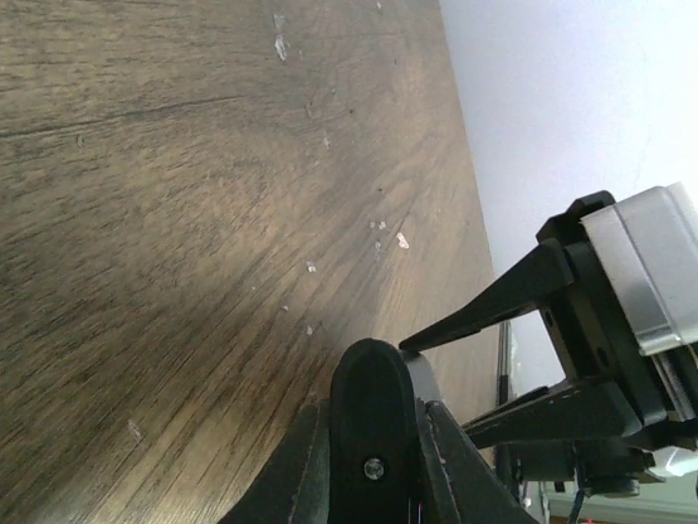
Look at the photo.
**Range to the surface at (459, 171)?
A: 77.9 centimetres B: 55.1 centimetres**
B

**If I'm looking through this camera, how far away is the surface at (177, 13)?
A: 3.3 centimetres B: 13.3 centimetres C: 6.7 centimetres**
B

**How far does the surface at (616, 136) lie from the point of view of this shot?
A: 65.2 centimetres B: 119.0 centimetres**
A

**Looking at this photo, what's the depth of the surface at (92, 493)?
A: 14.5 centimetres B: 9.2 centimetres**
B

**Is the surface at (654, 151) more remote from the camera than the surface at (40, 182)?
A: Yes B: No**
A

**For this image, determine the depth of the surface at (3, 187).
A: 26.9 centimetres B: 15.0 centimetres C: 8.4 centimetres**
C

